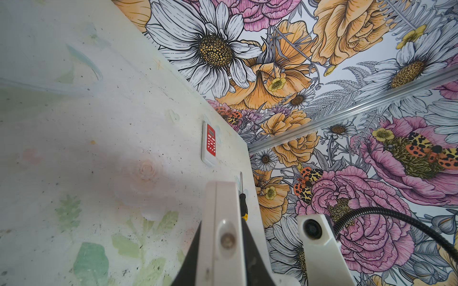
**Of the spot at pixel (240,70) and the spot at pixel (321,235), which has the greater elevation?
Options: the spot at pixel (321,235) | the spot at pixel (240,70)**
the spot at pixel (321,235)

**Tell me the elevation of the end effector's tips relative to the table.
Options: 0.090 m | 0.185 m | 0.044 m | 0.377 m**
0.185 m

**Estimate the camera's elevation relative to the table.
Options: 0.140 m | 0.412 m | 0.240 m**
0.240 m

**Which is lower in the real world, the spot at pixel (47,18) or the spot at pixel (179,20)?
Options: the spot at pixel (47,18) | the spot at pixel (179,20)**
the spot at pixel (47,18)

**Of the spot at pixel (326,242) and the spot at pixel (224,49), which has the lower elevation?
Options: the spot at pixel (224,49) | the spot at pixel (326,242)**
the spot at pixel (224,49)

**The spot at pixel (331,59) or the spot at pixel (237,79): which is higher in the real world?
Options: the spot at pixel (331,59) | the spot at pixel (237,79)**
the spot at pixel (331,59)

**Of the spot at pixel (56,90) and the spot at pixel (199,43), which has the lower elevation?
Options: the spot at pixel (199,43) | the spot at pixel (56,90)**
the spot at pixel (56,90)

